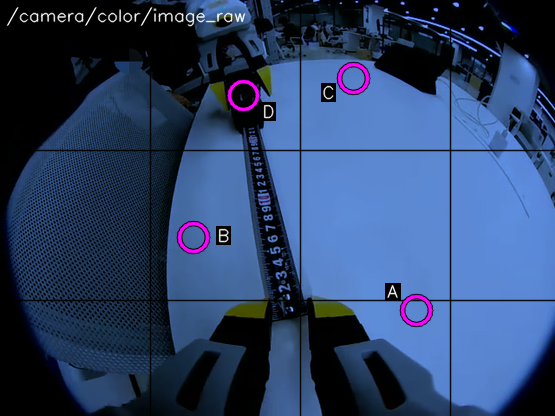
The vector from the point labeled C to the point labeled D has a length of 33 centimeters.
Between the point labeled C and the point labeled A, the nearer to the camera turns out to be the point labeled A.
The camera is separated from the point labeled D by 20 centimeters.
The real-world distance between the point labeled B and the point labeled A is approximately 22 centimeters.
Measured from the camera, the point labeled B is 17 centimeters away.
